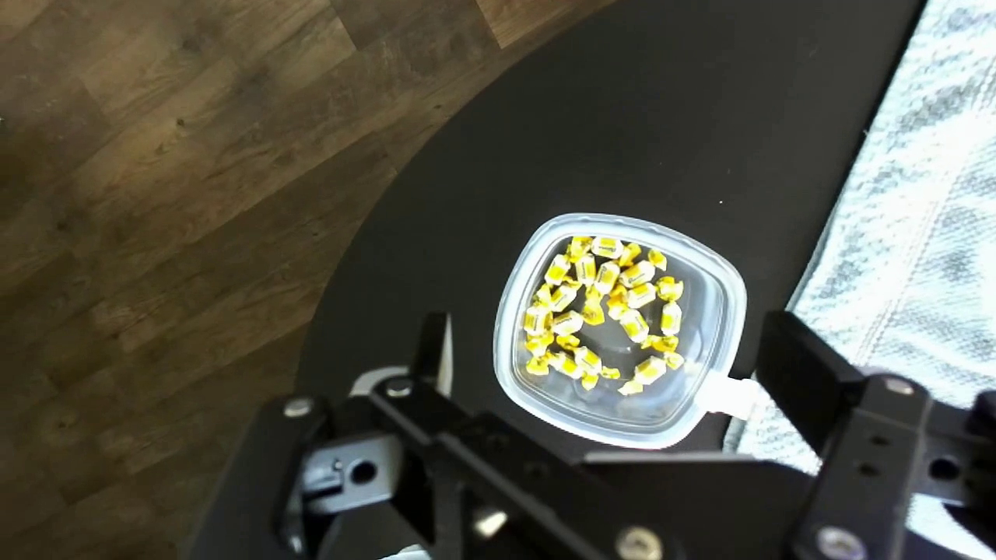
The z-distance from the camera to the table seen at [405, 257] is 50.1 cm.
The z-distance from the camera to the bowl is 43.7 cm.
The z-distance from the camera to the white tag is 46.9 cm.
The z-distance from the camera to the towel is 41.7 cm.
The bowl has a width of 18.0 cm.
Between the white tag seen at [731, 396] and the towel seen at [918, 257], the distance is 16.9 cm.
From the bowl seen at [508, 323] to the table it is 12.2 cm.
